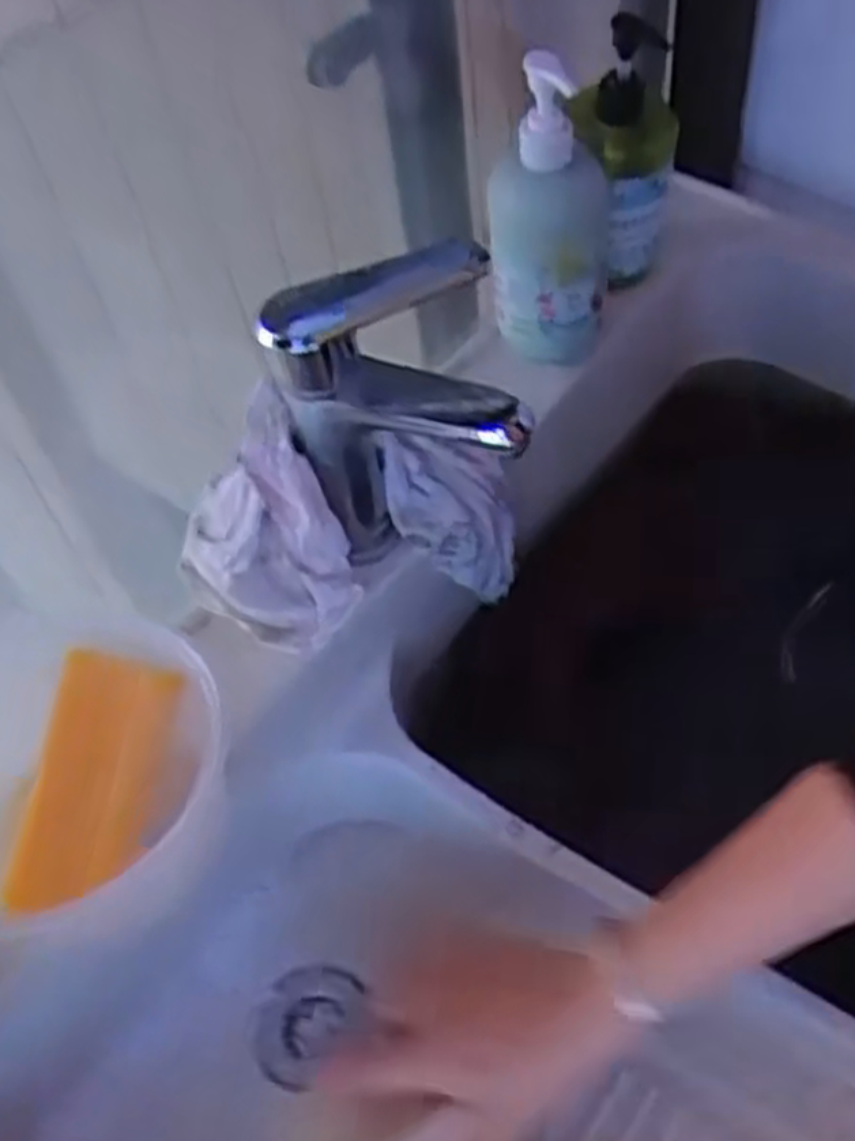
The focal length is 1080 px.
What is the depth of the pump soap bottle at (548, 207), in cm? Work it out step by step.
Endpoints: (548, 50), (548, 363)
Real size ≈ 19.0 cm
Size in the image = 363 − 50 = 313 px
Depth = focal length × real size ÷ size in the image = 1080 × 19.0 ÷ 313 = 65.6 cm
